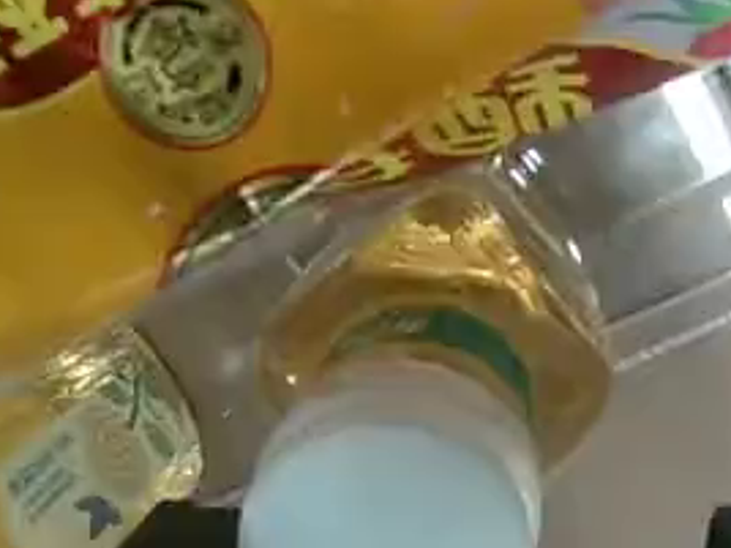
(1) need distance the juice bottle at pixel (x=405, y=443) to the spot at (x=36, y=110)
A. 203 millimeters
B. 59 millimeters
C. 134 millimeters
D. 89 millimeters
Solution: B.
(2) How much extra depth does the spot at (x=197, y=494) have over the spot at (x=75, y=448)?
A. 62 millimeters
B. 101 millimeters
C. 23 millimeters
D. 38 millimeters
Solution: A.
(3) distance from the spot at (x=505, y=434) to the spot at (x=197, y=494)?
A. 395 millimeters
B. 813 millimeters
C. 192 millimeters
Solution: C.
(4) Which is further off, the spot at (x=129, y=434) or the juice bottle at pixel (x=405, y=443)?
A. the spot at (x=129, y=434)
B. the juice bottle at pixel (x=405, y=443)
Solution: A.
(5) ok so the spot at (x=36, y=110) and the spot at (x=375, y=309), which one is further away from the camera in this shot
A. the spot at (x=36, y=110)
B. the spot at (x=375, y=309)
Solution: B.
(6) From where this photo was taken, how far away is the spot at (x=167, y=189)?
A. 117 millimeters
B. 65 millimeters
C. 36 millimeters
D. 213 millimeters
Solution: A.
